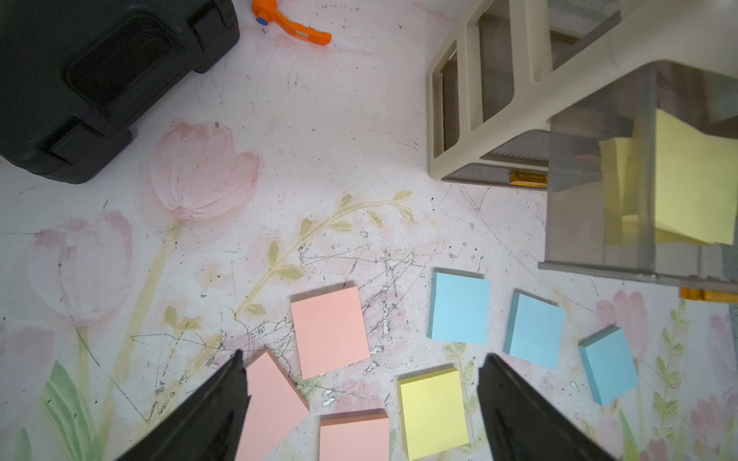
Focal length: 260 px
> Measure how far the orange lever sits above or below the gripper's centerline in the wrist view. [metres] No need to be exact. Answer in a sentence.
Looking through the wrist camera, the vertical separation between the gripper's forward line and the orange lever is 0.16 m up.
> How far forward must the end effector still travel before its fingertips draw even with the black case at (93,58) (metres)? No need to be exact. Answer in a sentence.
Counting only the direction the gripper points, the black case at (93,58) is ahead of the jaw tips by 0.20 m.
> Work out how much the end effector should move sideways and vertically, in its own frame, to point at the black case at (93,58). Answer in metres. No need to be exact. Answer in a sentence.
In the end effector's frame, pointing the fingers straight at the black case at (93,58) calls for a shift of 0.24 m to the left and 0.11 m up.
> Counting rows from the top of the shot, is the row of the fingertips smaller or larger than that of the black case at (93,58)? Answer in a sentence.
The row number is larger for the fingertips.
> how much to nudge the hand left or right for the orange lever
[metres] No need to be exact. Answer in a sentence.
The sideways correction needed to align the end effector with the orange lever is 0.11 m to the left.
